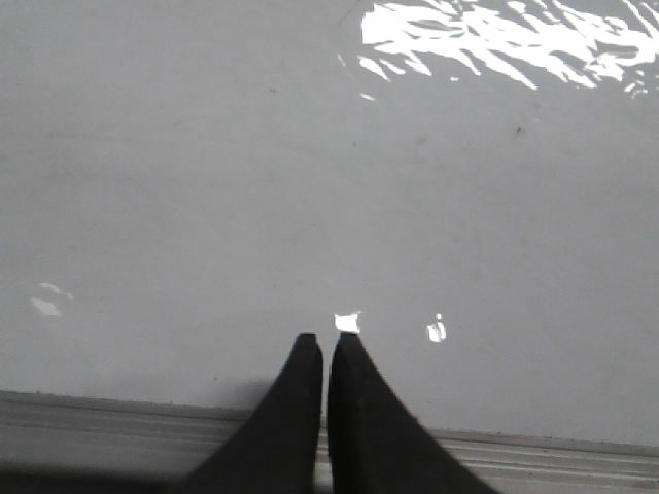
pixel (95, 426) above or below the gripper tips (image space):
below
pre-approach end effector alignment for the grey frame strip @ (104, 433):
6.6 cm to the left, then 3.8 cm down
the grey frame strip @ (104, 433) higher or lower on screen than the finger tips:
lower
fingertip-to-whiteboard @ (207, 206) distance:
6.9 cm
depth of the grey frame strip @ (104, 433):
15.1 cm
